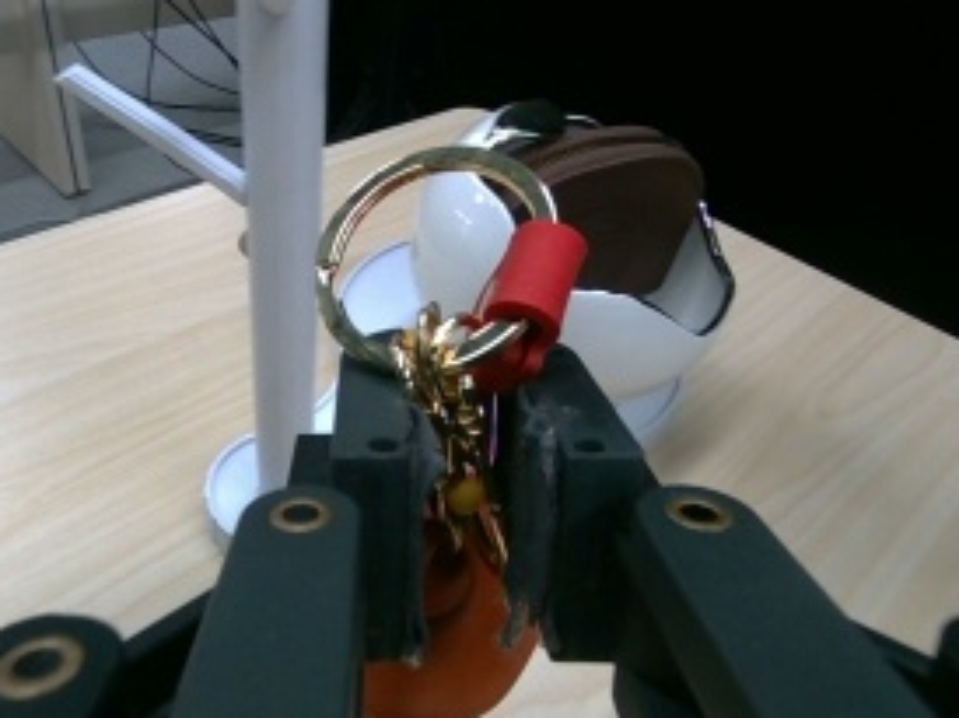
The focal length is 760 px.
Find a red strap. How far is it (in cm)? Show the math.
Location: (533, 278)
Endpoints: (486, 294), (562, 320)
Span in the image = √((562 - 486)² + (320 - 294)²) = 80 px
Physical span ≈ 1.0 cm
Depth = focal length · physical span / span in the image = 760 · 1.0 / 80 = 9.5 cm
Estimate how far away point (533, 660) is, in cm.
25.2
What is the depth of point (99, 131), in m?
2.011
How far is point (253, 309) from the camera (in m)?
0.220
